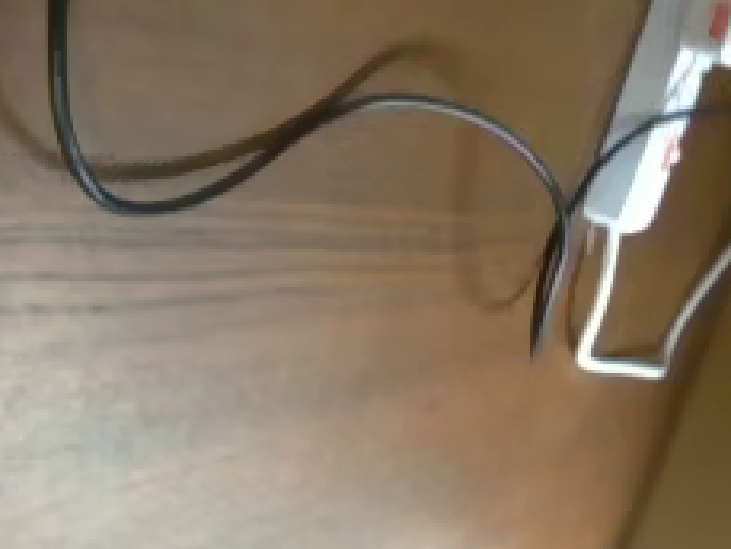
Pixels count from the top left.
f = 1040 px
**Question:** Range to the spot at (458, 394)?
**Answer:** The depth is 0.554 m.

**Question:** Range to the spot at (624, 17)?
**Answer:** The depth is 0.550 m.

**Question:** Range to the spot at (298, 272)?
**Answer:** The depth is 0.394 m.

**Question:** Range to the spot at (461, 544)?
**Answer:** The depth is 0.645 m.

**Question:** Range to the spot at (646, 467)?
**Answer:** The depth is 0.945 m.

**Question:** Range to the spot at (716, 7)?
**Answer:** The depth is 0.544 m.

